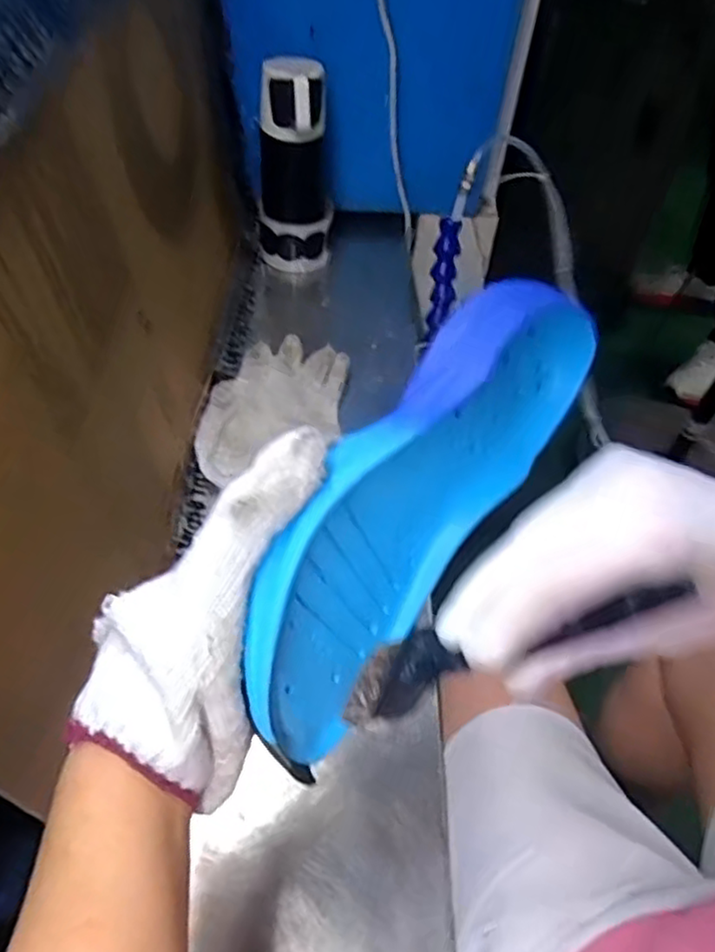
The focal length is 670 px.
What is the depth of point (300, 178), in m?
0.668
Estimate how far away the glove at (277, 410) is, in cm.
61.6
